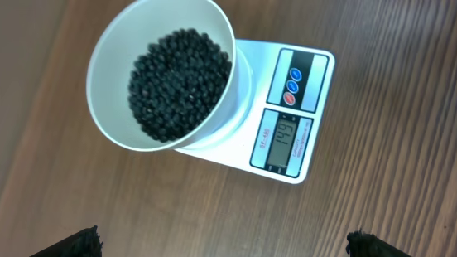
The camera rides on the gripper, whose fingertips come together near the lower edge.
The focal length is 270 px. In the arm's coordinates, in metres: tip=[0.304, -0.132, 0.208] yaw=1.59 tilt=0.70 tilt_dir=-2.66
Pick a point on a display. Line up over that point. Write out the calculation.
Display: at (285, 131)
Spot straight below the gripper: (300, 211)
Gap right in the picture ~ -0.011 m
Gap up in the picture ~ 0.086 m
Picture right, in the arm's axes = (cos(yaw), sin(yaw)) = (cos(1.59), sin(1.59)) = (-0.019, 1.000)
Picture up, in the arm's axes = (-sin(yaw), cos(yaw)) = (-1.000, -0.019)
Move = gap right * picture right + gap up * picture up = -0.011 * (-0.019, 1.000) + 0.086 * (-1.000, -0.019) = (-0.086, -0.013) m
New position = tip + move = (0.304, -0.132) + (-0.086, -0.013) = (0.218, -0.145) m
Distance to move = sqrt((-0.086)**2 + (-0.013)**2) = 0.087 m
Lined up before moving (within 0.02 m)? 0.087 >= 0.02, so no
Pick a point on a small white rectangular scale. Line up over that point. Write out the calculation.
Small white rectangular scale: at (262, 144)
Spot straight below the gripper: (300, 211)
Gap right in the picture ~ -0.036 m
Gap up in the picture ~ 0.072 m
Picture right, in the arm's axes = (cos(yaw), sin(yaw)) = (cos(1.59), sin(1.59)) = (-0.019, 1.000)
Picture up, in the arm's axes = (-sin(yaw), cos(yaw)) = (-1.000, -0.019)
Move = gap right * picture right + gap up * picture up = -0.036 * (-0.019, 1.000) + 0.072 * (-1.000, -0.019) = (-0.071, -0.037) m
New position = tip + move = (0.304, -0.132) + (-0.071, -0.037) = (0.233, -0.169) m
Distance to move = sqrt((-0.071)**2 + (-0.037)**2) = 0.080 m
Lined up before moving (within 0.02 m)? 0.080 >= 0.02, so no
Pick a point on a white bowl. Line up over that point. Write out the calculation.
White bowl: at (149, 20)
Spot straight below the gripper: (300, 211)
Gap right in the picture ~ -0.143 m
Gap up in the picture ~ 0.204 m
Picture right, in the arm's axes = (cos(yaw), sin(yaw)) = (cos(1.59), sin(1.59)) = (-0.019, 1.000)
Picture up, in the arm's axes = (-sin(yaw), cos(yaw)) = (-1.000, -0.019)
Move = gap right * picture right + gap up * picture up = -0.143 * (-0.019, 1.000) + 0.204 * (-1.000, -0.019) = (-0.201, -0.147) m
New position = tip + move = (0.304, -0.132) + (-0.201, -0.147) = (0.103, -0.279) m
Distance to move = sqrt((-0.201)**2 + (-0.147)**2) = 0.249 m
Lined up before moving (within 0.02 m)? 0.249 >= 0.02, so no
